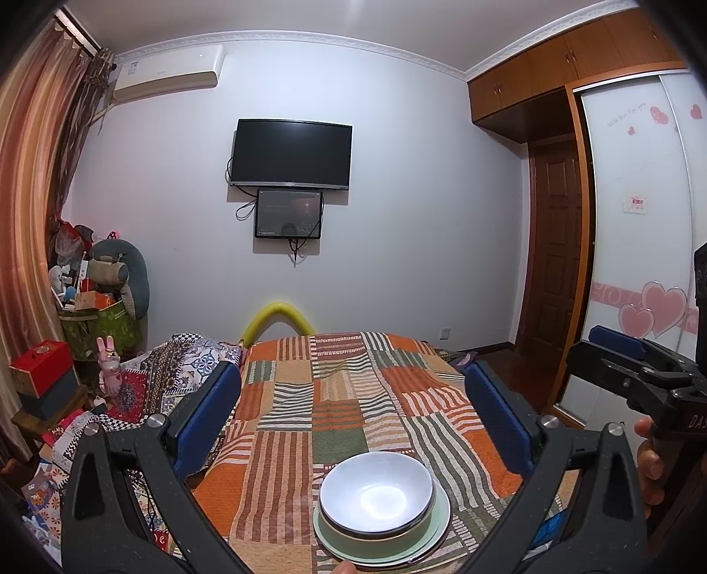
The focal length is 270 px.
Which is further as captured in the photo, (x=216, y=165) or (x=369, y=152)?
(x=369, y=152)

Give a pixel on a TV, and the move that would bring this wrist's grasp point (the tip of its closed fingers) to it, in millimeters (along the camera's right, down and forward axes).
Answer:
(291, 154), offset (-382, -830, 1340)

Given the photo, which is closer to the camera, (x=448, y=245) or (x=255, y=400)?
(x=255, y=400)

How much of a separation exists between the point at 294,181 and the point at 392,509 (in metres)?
1.600

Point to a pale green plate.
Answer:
(438,527)

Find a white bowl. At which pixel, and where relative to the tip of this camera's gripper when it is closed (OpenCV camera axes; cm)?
(376, 492), offset (3.0, 26.2, 17.6)

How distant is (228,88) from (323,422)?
77.93 inches

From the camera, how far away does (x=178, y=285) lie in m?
1.467

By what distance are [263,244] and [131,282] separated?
0.893m

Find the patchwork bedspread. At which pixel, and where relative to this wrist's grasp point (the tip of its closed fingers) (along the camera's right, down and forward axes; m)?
[327, 397], offset (-0.072, 0.254, 0.529)

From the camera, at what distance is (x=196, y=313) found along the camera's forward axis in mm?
1527

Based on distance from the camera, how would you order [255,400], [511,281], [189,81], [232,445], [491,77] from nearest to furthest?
1. [232,445]
2. [255,400]
3. [189,81]
4. [491,77]
5. [511,281]

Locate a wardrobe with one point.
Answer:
(641, 220)

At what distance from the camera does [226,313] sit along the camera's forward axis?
158.9cm

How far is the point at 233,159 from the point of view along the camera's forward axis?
137.6 cm

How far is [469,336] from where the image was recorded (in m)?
2.211

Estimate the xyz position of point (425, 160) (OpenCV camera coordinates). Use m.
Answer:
(0.520, -0.932, 1.815)

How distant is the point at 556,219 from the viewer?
1812mm

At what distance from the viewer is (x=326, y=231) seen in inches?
66.79

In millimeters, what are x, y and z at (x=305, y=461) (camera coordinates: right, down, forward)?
(-94, 330, 429)

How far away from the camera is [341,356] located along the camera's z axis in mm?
937

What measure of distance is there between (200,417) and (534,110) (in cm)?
230.6
